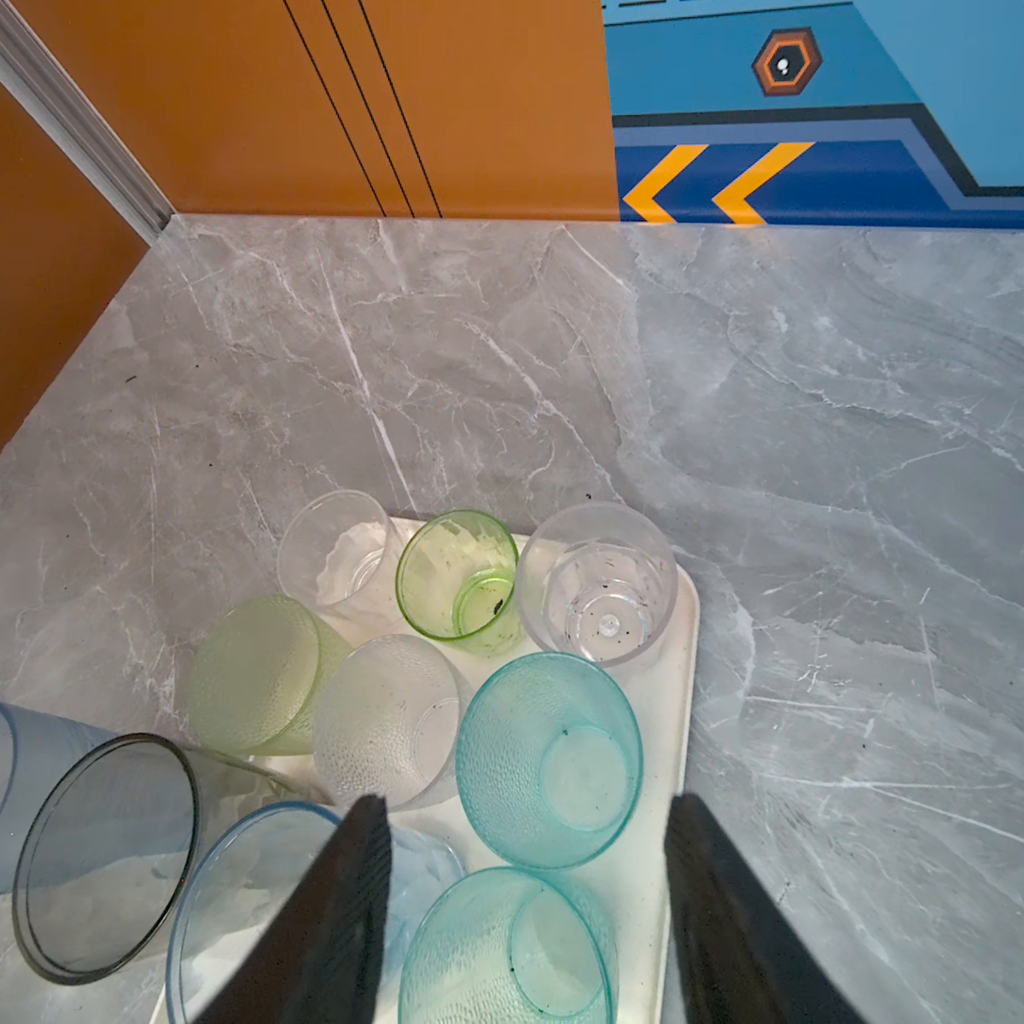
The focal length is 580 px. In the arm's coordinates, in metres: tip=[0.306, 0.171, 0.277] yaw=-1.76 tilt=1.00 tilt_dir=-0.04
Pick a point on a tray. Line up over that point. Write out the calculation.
Tray: at (626, 880)
Spot straight below the gripper: (617, 835)
Offset right in the image ≈ -0.008 m
Offset up in the image ≈ -0.018 m
Image right, in the arm's axes = (cos(yaw), sin(yaw)) = (cos(-1.76), sin(-1.76)) = (-0.188, -0.982)
Image up, in the arm's axes = (-sin(yaw), cos(yaw)) = (0.982, -0.188)
Move = offset right × image right + offset up × image up = -0.008 × (-0.188, -0.982) + (-0.018) × (0.982, -0.188) = (-0.016, 0.011) m
Goal = tip + move = (0.306, 0.171) + (-0.016, 0.011) = (0.290, 0.182) m
Length of the move = √((-0.016)² + 0.011²) = 0.019 m
Lined up before moving (within 0.02 m)? 0.019 < 0.02, so yes
